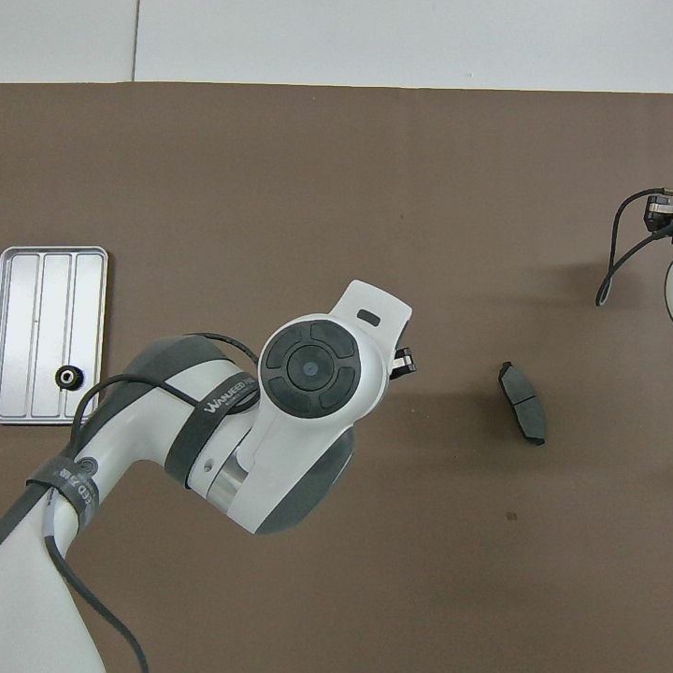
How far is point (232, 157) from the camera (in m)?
0.91
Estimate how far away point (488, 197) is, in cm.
91.0
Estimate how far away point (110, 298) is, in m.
0.88
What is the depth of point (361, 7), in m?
0.96
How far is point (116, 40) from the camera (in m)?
0.94
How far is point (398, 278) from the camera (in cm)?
89.2
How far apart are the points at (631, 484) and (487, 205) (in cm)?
42.9
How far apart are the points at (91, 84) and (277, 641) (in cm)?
81.9
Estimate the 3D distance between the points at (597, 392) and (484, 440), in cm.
16.9
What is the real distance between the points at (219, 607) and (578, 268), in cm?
66.0
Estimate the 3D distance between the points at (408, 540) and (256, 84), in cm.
67.8
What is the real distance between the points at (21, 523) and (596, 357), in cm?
70.8
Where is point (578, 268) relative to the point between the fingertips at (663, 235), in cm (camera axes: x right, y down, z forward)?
-8.6, 3.4, 8.0
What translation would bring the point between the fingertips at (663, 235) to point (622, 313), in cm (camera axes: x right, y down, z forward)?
-2.6, 9.7, 7.3
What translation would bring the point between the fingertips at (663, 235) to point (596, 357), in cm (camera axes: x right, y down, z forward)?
-6.3, 15.8, 6.9
